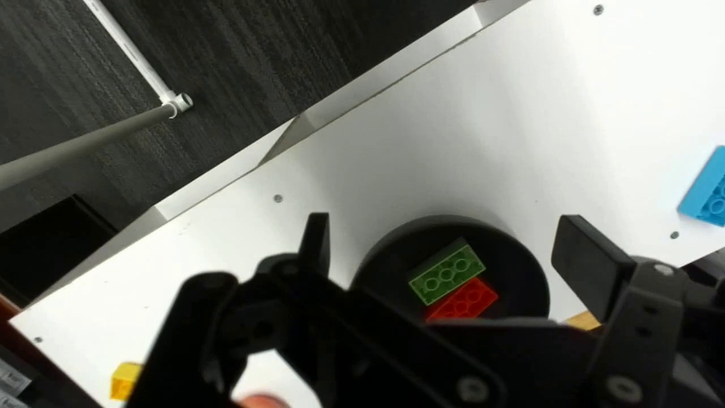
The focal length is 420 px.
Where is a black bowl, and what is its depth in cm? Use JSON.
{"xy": [512, 275], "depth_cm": 37.0}
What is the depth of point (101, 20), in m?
1.104
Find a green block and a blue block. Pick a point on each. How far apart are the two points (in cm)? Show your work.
Green block: pixel (456, 262), depth ~ 38.1 cm
Blue block: pixel (703, 203), depth ~ 36.3 cm
Difference in the image plane ~ 21.9 cm
Depth difference = 38.1 - 36.3 = 1.8 cm
Total distance = sqrt(difference in the image plane**2 + depth difference**2) = sqrt(21.9**2 + 1.8**2) = 22.0 cm
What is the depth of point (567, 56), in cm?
34.0
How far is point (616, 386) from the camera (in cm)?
6.8
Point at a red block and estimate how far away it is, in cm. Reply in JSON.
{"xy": [467, 302], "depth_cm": 39.9}
